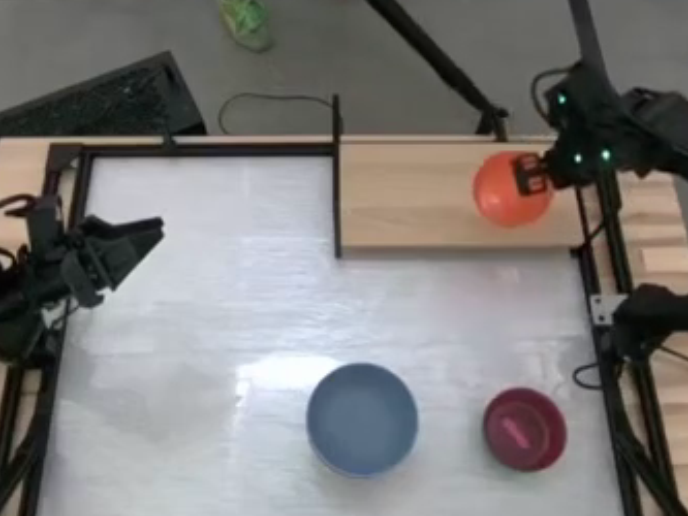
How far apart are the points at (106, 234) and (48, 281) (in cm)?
8.8
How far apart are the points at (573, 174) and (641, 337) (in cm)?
25.5
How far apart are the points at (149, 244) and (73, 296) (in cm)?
9.8
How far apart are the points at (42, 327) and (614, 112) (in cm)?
79.9
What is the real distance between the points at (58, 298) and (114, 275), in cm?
7.4
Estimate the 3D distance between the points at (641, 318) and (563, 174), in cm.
22.6
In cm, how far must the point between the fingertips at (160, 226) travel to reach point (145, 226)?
3.1
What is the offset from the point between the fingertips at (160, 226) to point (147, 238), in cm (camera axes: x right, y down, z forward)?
-0.5, 1.4, -3.2
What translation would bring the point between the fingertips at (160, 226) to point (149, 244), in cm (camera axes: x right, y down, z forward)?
-0.4, 2.0, -3.1
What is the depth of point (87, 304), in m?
0.64
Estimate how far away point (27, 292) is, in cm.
68.6
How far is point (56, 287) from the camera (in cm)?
69.2
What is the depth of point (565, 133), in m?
0.86
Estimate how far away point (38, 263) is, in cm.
68.3
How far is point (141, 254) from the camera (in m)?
0.69
